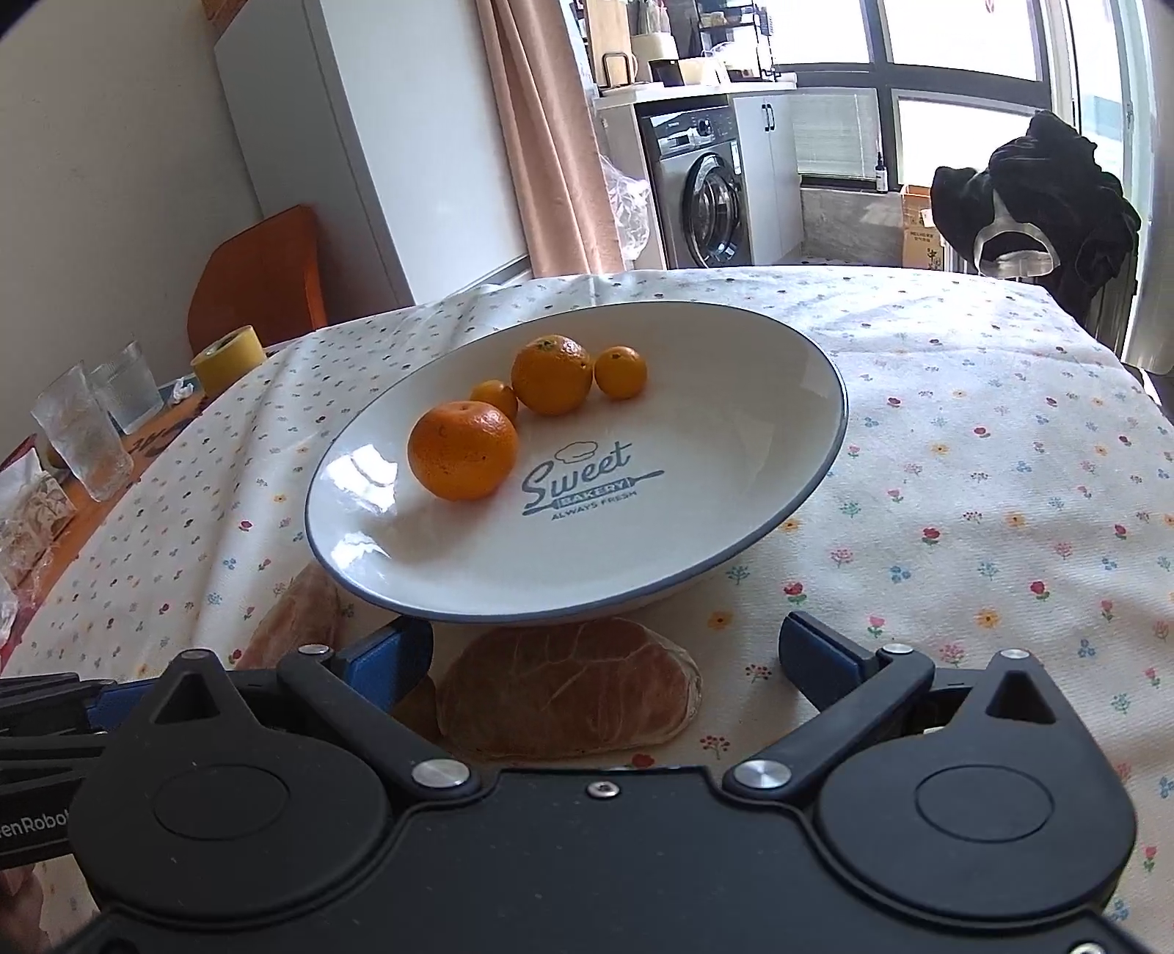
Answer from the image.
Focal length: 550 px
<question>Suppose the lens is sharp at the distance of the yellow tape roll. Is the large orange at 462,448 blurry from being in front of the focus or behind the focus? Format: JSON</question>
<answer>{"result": "in front of the focus"}</answer>
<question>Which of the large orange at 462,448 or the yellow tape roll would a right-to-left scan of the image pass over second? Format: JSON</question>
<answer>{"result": "the yellow tape roll"}</answer>
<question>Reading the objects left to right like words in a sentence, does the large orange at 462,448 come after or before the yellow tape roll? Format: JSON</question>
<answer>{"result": "after"}</answer>
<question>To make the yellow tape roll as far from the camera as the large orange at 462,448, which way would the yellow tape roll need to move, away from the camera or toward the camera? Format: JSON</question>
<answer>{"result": "toward the camera"}</answer>
